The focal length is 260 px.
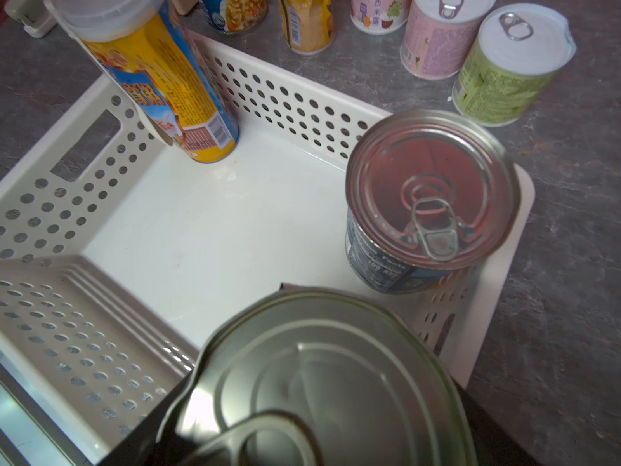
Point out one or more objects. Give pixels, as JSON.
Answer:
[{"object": "silver-topped can", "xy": [321, 383]}]

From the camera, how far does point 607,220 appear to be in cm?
22.4

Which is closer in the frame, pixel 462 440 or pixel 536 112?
pixel 462 440

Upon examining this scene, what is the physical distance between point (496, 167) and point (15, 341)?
0.981ft

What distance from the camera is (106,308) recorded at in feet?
0.82

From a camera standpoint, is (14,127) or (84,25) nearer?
(84,25)

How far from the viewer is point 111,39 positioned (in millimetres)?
160

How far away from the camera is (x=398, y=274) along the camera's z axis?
0.484 feet

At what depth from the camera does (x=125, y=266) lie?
262 millimetres

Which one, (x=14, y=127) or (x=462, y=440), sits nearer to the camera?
(x=462, y=440)

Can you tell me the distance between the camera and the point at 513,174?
0.426ft

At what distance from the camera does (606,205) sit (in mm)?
228

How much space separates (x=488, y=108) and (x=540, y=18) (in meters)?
0.07

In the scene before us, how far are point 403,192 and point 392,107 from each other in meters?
0.19

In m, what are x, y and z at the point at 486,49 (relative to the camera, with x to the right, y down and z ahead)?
(0.152, -0.148, 0.221)

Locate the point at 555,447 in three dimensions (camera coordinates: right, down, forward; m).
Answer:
(0.174, 0.141, 0.184)

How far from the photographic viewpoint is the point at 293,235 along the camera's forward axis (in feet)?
0.82

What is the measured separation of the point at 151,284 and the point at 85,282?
7.0cm
